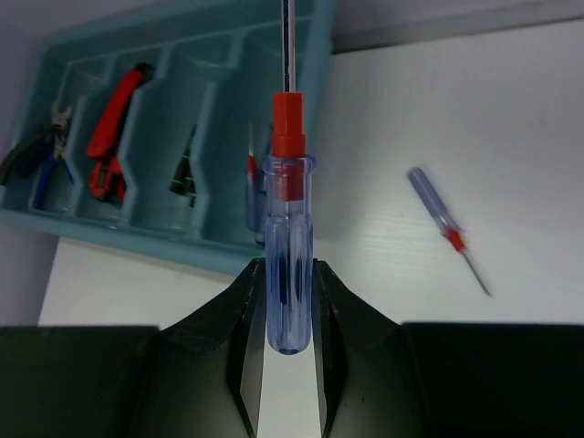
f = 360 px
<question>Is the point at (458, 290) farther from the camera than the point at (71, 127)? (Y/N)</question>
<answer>N.</answer>
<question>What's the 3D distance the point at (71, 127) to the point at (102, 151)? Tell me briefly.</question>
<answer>Looks like 6.4 centimetres.</answer>
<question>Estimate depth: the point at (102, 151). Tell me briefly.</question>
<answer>I'd say 48.3 centimetres.</answer>
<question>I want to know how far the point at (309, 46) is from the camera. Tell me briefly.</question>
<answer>Maybe 31.4 centimetres.</answer>
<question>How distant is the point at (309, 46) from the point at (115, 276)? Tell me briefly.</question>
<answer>Roughly 40.4 centimetres.</answer>
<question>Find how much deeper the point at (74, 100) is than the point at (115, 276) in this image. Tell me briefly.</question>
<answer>The point at (74, 100) sits 7.9 centimetres further back.</answer>
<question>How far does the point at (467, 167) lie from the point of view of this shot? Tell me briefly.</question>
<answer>Maybe 32.1 centimetres.</answer>
